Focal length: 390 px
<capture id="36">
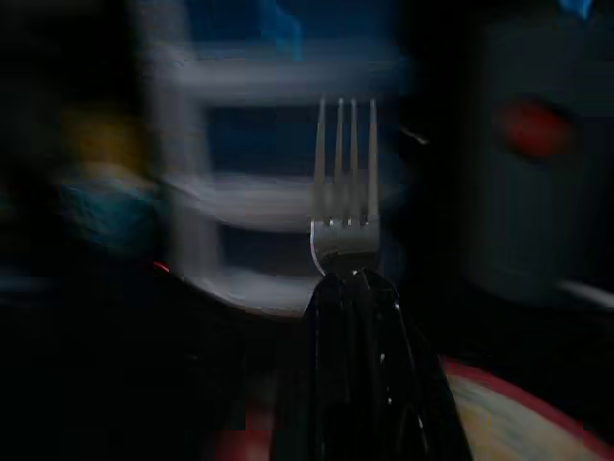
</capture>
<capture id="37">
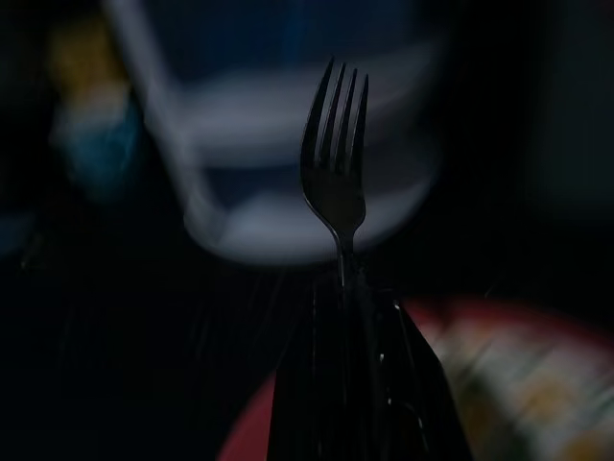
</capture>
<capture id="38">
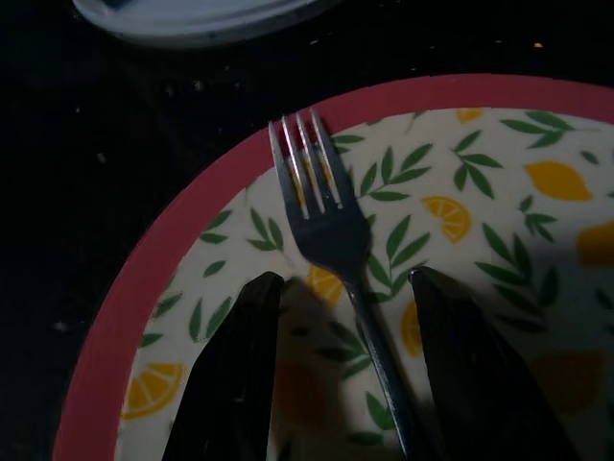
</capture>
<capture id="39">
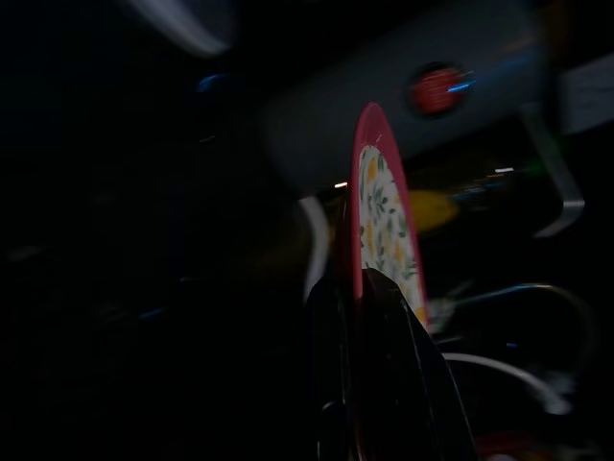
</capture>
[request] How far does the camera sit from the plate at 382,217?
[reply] Its depth is about 19.1 cm.
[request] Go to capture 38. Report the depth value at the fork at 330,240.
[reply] Roughly 11.5 cm.
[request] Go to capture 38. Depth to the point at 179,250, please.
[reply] Depth: 13.0 cm.
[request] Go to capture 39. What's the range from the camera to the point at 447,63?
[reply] Its depth is about 34.1 cm.
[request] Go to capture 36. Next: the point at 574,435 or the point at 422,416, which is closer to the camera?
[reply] The point at 422,416.
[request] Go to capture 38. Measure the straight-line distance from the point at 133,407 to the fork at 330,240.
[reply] The distance is about 7.2 cm.
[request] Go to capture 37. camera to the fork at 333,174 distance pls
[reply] It's roughly 12.8 cm from the lens.
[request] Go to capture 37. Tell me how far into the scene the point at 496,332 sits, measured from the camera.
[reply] Looks like 19.8 cm.
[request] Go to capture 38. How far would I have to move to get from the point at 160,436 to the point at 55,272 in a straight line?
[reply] 7.3 cm or so.
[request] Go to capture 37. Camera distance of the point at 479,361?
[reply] 19.1 cm, roughly.
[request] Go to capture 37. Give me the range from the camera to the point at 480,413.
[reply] 17.2 cm.
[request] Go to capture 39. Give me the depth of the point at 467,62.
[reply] It's roughly 34.1 cm from the lens.
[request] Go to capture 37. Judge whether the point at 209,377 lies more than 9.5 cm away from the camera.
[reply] Yes.
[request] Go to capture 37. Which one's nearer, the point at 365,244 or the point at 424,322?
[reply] Should be the point at 424,322.
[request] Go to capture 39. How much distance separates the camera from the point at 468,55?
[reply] Maybe 33.9 cm.
